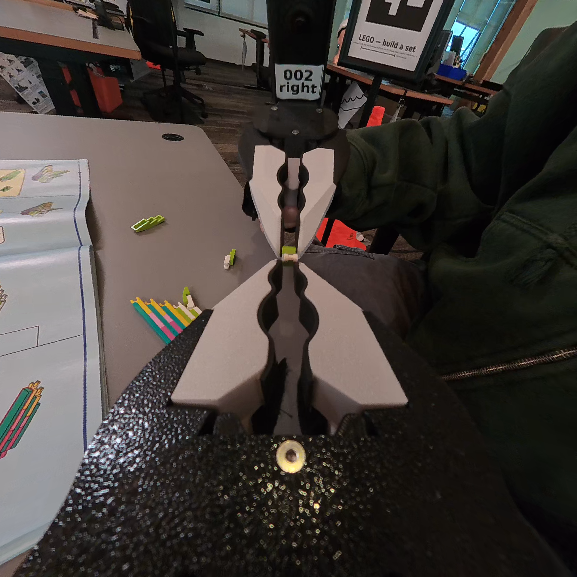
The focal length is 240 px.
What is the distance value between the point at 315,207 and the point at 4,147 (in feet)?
1.371

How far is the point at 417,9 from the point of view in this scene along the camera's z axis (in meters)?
0.568

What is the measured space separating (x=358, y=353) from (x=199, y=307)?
153 mm

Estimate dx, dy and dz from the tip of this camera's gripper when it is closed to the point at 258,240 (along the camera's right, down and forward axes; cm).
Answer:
(-3.4, -3.9, 11.9)

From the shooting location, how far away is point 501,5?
4.459 meters

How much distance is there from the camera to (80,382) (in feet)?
0.468

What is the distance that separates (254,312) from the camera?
3.70 inches

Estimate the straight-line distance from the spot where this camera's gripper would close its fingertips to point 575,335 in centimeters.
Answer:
19.6

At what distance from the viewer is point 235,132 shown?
2.566 m

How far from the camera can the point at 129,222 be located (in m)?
0.252

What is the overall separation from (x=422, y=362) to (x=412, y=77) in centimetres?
84.1

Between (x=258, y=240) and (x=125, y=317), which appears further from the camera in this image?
(x=258, y=240)

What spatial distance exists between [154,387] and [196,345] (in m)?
0.017

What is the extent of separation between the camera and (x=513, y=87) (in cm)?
23.0

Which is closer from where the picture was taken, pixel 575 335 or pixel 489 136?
pixel 575 335

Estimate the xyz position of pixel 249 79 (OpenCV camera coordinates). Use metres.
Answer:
(-0.769, -4.105, 4.748)

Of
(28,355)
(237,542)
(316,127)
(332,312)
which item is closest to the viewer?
(237,542)

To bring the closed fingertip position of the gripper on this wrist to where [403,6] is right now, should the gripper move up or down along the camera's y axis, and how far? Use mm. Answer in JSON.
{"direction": "up", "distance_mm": 658}

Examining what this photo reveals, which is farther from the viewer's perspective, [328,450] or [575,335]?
[575,335]

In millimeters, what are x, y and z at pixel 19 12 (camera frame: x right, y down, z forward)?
(-1321, -1352, 1187)

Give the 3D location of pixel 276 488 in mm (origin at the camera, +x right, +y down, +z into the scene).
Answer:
(-2, 37, 45)

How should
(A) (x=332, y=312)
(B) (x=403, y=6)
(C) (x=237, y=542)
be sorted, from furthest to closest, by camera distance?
(B) (x=403, y=6)
(A) (x=332, y=312)
(C) (x=237, y=542)

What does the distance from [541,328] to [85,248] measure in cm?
35.9

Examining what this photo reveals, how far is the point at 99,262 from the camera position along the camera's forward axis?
209mm

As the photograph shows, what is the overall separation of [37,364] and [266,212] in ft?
0.553

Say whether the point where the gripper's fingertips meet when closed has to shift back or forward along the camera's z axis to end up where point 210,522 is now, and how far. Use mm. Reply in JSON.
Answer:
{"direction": "back", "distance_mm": 111}

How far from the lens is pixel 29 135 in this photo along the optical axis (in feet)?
1.107
